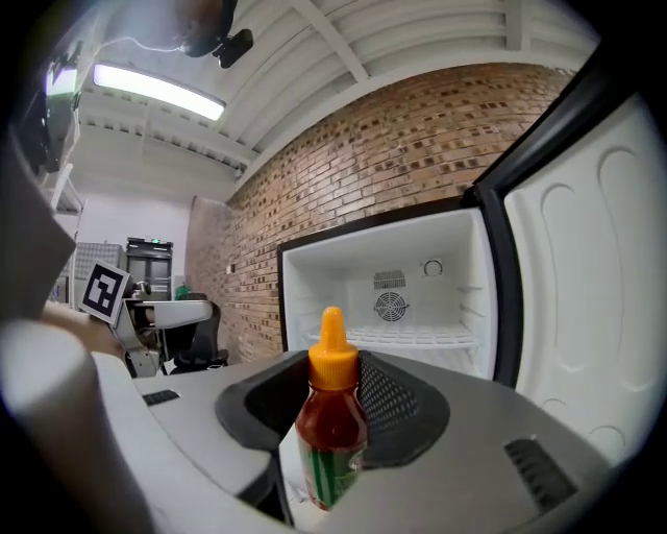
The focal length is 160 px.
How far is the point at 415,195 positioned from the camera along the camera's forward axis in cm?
64.4

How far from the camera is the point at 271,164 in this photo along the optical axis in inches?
53.47

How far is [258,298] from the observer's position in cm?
129.8

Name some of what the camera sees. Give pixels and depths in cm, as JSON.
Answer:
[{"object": "bottle", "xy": [331, 412], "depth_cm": 8.4}]

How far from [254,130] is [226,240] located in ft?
4.694

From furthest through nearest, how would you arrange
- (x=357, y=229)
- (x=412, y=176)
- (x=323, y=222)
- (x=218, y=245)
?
(x=218, y=245), (x=323, y=222), (x=412, y=176), (x=357, y=229)

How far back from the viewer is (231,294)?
1660 mm

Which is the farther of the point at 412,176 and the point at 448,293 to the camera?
the point at 412,176

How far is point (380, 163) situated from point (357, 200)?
0.814 ft

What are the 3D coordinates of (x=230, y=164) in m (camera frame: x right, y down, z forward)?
(-1.516, -1.520, 1.775)

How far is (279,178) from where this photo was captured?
48.81 inches

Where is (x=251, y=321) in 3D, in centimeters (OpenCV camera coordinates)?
(-80.9, 50.5, 136.9)

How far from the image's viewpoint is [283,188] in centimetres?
118.9

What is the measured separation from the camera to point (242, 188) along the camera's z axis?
1.712m

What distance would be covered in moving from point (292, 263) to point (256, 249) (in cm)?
118.3

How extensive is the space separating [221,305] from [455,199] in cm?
251.1

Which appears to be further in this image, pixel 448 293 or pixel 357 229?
pixel 448 293

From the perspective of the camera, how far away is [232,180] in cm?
184.7
